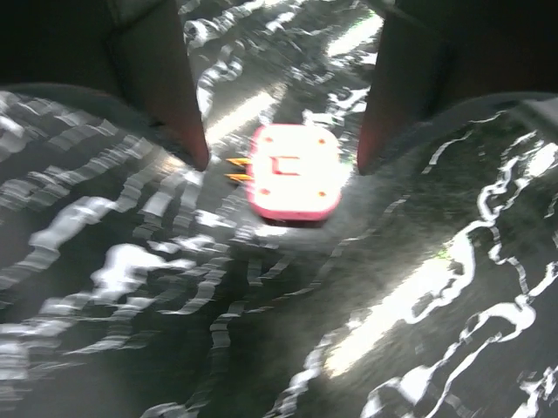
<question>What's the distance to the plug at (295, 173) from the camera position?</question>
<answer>224 mm</answer>
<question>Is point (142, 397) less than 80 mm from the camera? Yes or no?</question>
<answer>no</answer>
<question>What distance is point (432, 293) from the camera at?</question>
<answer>209 mm</answer>
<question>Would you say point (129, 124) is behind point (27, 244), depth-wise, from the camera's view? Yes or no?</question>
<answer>no</answer>
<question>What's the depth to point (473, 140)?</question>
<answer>250 mm</answer>
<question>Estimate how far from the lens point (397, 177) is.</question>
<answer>240 mm</answer>
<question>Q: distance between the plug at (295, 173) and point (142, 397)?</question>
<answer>160 mm</answer>
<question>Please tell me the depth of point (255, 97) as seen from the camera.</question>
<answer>268 mm</answer>
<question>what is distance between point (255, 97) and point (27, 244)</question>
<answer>192 mm</answer>
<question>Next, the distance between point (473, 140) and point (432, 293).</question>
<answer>121 mm</answer>
